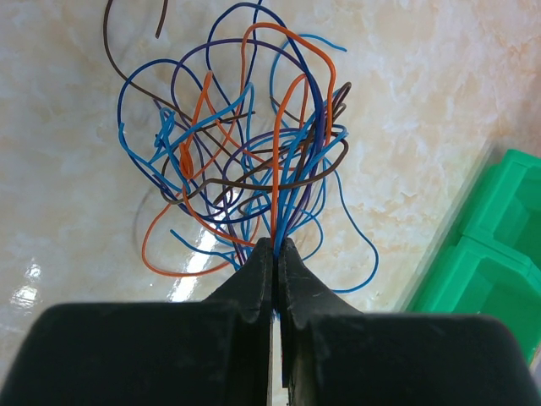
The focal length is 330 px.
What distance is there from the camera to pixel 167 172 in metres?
0.222

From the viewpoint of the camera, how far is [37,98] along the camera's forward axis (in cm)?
17.8

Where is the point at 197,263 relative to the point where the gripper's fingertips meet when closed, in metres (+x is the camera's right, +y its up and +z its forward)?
(-0.059, -0.026, 0.100)

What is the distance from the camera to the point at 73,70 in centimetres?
18.4

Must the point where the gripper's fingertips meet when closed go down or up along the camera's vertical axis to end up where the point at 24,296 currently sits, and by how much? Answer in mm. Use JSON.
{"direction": "down", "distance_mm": 37}

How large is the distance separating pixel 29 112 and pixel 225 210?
12.9cm

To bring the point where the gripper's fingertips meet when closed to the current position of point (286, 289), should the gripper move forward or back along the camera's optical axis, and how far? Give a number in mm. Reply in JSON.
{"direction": "back", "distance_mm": 62}

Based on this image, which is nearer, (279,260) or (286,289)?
(286,289)

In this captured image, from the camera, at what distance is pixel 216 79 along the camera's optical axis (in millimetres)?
225

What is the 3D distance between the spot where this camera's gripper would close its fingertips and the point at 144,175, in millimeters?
115

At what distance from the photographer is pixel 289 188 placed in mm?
133

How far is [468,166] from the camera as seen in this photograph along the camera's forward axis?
399mm

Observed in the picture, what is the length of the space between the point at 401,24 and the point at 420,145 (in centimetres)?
11.8

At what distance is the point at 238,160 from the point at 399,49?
0.187 meters

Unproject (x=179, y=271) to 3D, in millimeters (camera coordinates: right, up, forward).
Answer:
(-70, -50, 243)

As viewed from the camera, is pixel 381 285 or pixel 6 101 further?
pixel 381 285

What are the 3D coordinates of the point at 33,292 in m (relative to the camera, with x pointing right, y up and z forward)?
(-0.147, -0.054, 0.199)

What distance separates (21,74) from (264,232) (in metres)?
0.185

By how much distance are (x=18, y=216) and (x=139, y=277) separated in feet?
0.264

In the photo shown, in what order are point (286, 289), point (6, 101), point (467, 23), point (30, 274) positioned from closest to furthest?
point (286, 289) → point (6, 101) → point (30, 274) → point (467, 23)

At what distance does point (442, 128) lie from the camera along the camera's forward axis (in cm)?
35.8

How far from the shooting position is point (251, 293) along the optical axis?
0.085 metres

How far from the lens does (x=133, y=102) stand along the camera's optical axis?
0.664 ft

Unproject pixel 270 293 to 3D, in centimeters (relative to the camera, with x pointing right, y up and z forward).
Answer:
(-0.1, -2.4, 8.7)

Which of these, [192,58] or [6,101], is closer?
[6,101]

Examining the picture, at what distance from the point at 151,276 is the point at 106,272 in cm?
3.0

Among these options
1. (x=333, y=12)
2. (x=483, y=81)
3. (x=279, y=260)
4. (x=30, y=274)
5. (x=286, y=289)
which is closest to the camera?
(x=286, y=289)
